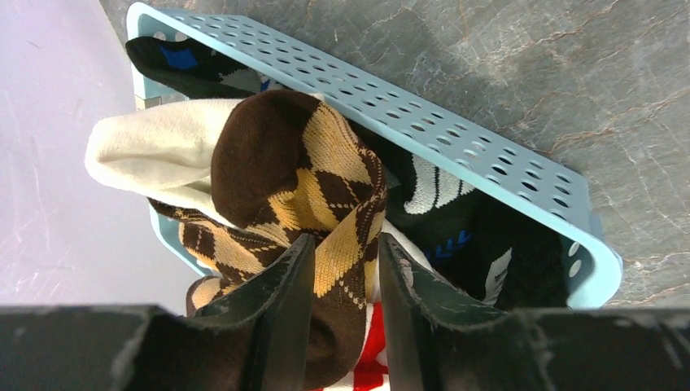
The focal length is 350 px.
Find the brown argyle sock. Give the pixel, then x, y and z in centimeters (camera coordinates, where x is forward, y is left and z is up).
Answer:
(302, 163), at (16.3, 2.2, 1.5)

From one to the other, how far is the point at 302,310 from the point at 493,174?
0.098 metres

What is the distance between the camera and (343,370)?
164 millimetres

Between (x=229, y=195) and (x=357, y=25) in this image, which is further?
(x=357, y=25)

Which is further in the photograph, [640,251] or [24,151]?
[24,151]

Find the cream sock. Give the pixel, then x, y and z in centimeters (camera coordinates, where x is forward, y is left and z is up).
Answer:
(155,150), at (14.0, 7.8, 1.9)

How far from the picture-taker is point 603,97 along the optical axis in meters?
0.177

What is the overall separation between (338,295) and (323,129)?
0.242ft

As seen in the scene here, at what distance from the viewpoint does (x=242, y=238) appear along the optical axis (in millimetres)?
177

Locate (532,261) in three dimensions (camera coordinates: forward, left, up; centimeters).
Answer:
(15.2, -7.9, -2.8)

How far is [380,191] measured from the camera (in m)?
0.146

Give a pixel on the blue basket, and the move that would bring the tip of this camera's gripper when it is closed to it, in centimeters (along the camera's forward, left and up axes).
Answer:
[456, 138], offset (2.7, -5.5, 4.8)

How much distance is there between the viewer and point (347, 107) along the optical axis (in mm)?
158

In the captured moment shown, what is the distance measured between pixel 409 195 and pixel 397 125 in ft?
0.110

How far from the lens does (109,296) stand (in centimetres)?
40.6

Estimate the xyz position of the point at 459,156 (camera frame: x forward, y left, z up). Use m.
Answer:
(0.155, -0.048, 0.018)

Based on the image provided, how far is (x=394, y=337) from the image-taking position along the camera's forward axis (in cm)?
9.6

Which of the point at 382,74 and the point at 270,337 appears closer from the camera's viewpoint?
the point at 270,337

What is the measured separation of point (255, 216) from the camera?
0.540 ft

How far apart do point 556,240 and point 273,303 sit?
13.0 cm
